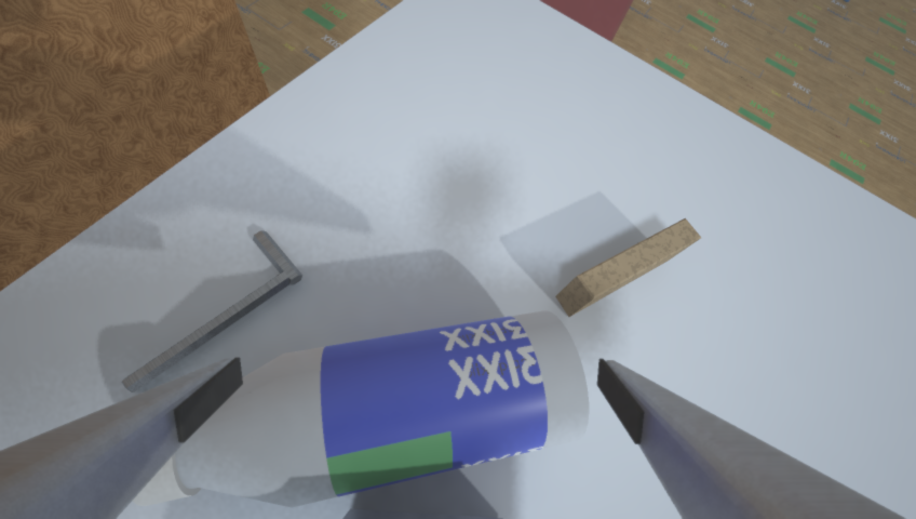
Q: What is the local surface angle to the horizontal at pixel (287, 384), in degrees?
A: ~24 degrees
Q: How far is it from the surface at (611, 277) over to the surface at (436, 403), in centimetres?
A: ~10 centimeters
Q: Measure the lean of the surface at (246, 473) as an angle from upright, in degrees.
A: ~49 degrees
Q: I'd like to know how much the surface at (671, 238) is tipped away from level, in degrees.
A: ~0 degrees
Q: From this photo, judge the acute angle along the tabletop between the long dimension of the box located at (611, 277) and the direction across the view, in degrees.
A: ~29 degrees
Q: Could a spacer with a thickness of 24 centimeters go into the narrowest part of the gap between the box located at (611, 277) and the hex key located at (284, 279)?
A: nope
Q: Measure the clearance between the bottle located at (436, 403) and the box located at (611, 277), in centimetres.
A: ~2 centimeters
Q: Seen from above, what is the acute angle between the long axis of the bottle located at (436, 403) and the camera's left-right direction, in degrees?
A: ~11 degrees
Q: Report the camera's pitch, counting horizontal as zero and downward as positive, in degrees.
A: ~65 degrees
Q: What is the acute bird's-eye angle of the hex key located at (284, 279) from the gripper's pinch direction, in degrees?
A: ~43 degrees
